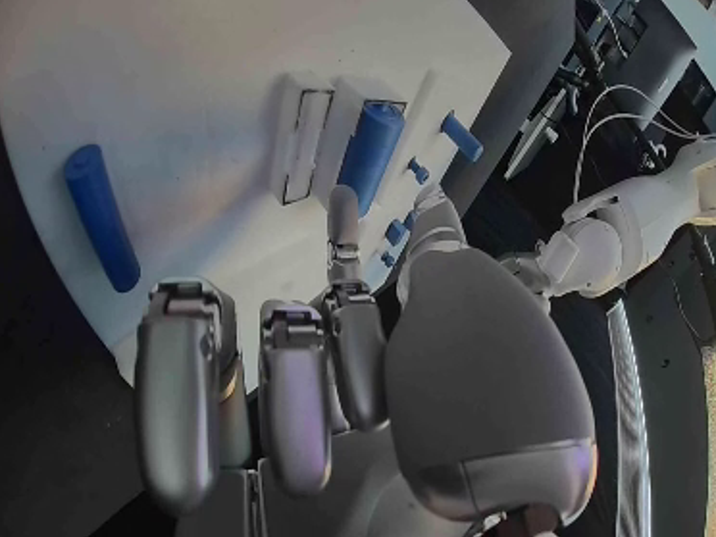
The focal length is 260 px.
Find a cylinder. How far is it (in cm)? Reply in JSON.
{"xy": [366, 154], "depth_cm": 13.8}
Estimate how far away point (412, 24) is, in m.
0.13
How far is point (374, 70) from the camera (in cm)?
13.2
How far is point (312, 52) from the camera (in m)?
0.10
